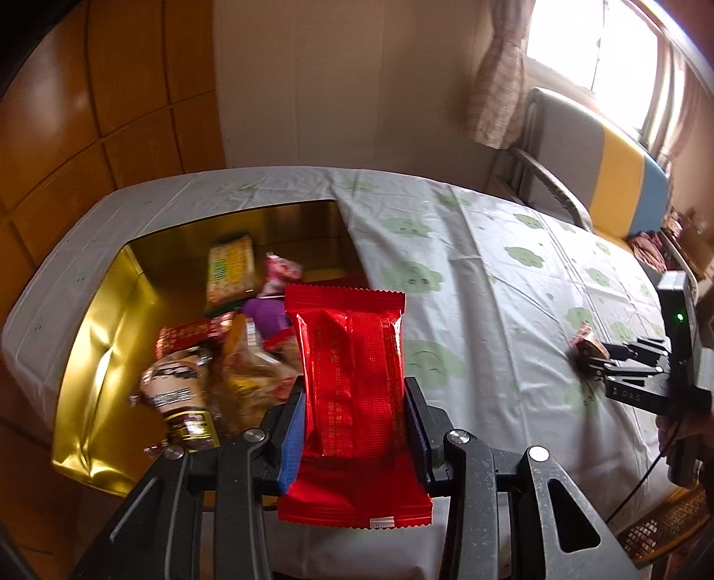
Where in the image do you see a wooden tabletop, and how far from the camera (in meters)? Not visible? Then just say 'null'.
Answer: null
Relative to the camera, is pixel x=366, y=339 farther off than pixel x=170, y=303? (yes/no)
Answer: no
